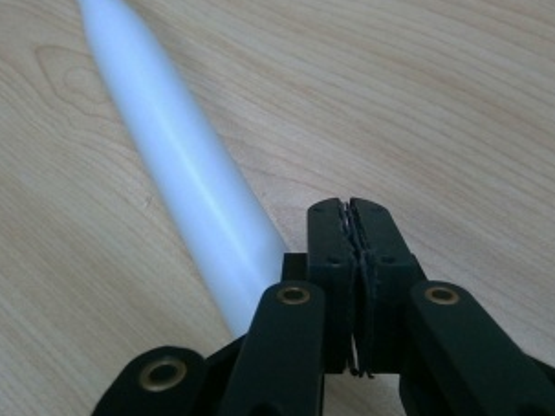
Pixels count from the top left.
Query: Give me the range from the camera to the toothbrush handle at 178,158. In m, please. Digits only.
Result: 0.132
Query: Determine whether the point at 211,17 or the point at 533,330 is closer to the camera.
Result: point at 533,330
Query: depth from camera for the point at 548,226
In m, please. Digits only.
Result: 0.120
Query: Report the depth value at the point at 242,169. In m, please. Digits only.
Result: 0.141
